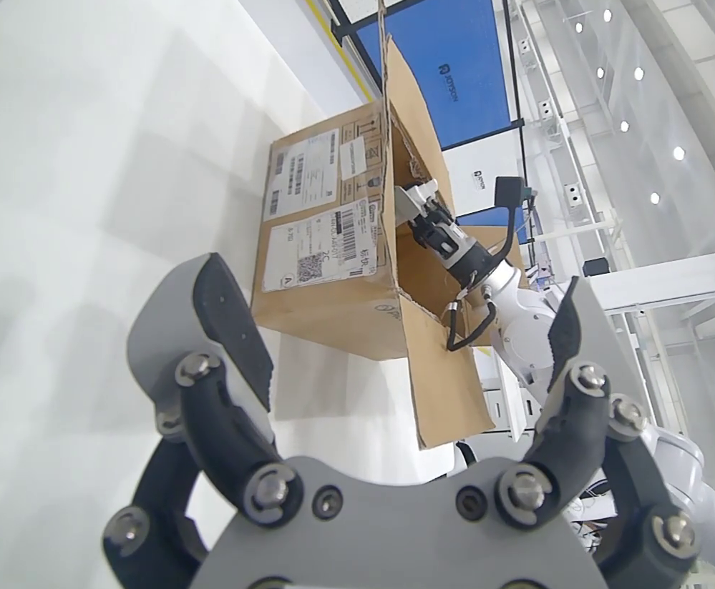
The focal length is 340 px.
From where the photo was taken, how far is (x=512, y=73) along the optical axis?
236.0 centimetres

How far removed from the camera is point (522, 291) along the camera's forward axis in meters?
0.398

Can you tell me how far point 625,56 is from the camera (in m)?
4.810

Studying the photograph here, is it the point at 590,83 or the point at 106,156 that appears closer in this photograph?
the point at 106,156

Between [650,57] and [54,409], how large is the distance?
757.2 centimetres

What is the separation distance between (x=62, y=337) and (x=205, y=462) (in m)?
0.215

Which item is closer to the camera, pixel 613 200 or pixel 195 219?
pixel 195 219

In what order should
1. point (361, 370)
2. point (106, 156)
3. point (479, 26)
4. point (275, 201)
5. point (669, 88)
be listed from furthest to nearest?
point (669, 88), point (479, 26), point (361, 370), point (275, 201), point (106, 156)

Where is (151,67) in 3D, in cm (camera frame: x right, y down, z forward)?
(-18.5, -20.1, 29.9)

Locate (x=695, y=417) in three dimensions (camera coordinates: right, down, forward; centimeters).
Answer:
(523.7, 199.3, 468.0)

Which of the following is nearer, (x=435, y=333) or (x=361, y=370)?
(x=435, y=333)

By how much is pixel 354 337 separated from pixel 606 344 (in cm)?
35.3

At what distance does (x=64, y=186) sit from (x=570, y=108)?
782.0 cm

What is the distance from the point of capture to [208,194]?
0.339 metres

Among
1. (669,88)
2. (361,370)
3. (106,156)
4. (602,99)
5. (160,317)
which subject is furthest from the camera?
(602,99)

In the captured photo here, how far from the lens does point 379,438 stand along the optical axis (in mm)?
563

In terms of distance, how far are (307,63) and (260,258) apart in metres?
1.859

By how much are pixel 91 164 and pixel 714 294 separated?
6.628 meters

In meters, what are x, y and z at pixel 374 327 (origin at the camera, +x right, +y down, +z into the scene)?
(0.020, 0.037, 0.389)

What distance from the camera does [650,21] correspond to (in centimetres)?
430.2

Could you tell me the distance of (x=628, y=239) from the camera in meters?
5.242

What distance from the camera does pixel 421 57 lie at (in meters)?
2.304

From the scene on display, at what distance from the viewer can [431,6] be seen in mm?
1976
